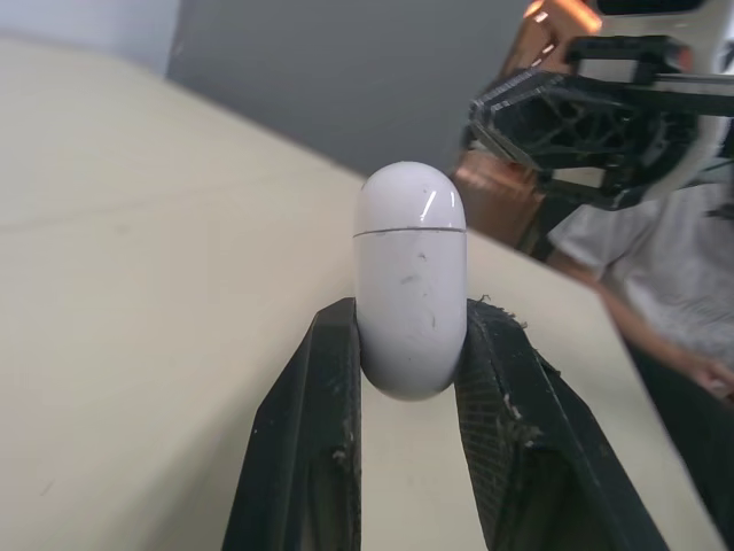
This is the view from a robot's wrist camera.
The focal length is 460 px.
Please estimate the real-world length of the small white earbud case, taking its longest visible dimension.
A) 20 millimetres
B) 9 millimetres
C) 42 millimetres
C)

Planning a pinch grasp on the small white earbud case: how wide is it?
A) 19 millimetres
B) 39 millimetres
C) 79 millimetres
A)

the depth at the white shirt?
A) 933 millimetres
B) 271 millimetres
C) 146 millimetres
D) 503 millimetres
A)

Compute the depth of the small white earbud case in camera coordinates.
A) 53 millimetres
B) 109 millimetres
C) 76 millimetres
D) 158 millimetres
C)

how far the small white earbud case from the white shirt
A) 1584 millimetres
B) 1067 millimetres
B)

